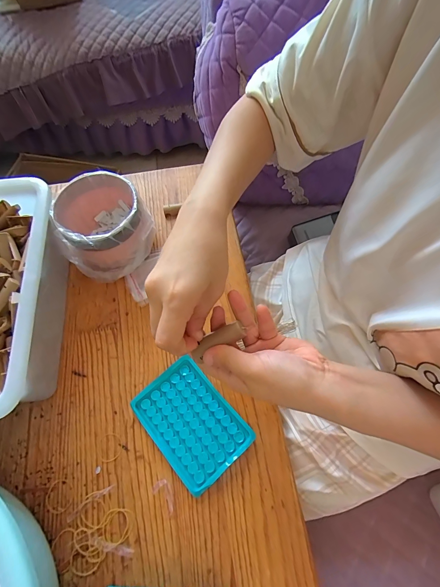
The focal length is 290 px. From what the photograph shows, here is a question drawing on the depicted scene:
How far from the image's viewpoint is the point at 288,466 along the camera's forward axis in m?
0.337

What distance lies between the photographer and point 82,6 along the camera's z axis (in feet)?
2.801

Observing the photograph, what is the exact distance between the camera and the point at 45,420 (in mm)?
354

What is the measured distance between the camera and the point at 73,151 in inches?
46.53

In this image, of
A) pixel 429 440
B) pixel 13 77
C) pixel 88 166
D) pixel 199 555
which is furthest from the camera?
pixel 88 166

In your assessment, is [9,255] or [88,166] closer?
[9,255]

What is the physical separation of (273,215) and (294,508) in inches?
18.70

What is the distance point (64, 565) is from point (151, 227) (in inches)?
15.93

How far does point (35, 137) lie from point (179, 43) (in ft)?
2.024

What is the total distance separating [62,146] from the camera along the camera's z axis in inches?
44.42

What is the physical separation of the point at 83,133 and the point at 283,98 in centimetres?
108.4

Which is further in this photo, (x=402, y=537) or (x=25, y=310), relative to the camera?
(x=402, y=537)

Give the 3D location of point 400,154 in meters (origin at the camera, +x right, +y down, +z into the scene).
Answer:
(0.140, -0.107, 0.225)

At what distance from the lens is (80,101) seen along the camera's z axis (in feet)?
3.101

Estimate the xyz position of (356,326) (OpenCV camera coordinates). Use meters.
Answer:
(0.149, 0.036, 0.316)

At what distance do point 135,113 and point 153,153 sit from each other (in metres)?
0.195

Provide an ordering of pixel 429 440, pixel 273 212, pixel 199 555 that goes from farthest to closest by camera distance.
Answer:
1. pixel 273 212
2. pixel 199 555
3. pixel 429 440

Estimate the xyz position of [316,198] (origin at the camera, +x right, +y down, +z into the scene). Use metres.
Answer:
(0.185, -0.183, 0.558)

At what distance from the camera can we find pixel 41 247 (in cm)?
33.4

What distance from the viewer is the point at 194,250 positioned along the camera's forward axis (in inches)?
8.89

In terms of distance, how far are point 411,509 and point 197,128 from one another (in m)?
1.256

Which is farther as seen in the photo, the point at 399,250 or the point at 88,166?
the point at 88,166

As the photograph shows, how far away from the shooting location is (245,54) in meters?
0.378
